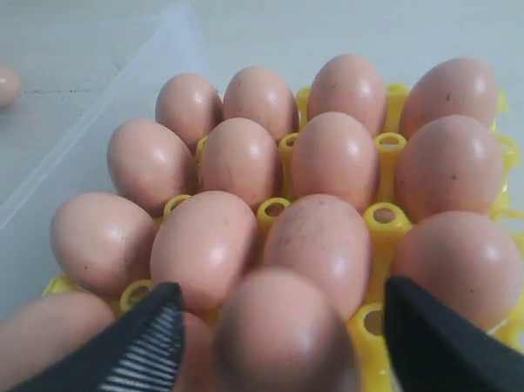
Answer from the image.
- the brown oval egg at pixel x=103, y=234 range from camera: 18.0 cm.
- the brown oval egg at pixel x=103, y=234 sideways distance from gripper: Left 7.3 cm.
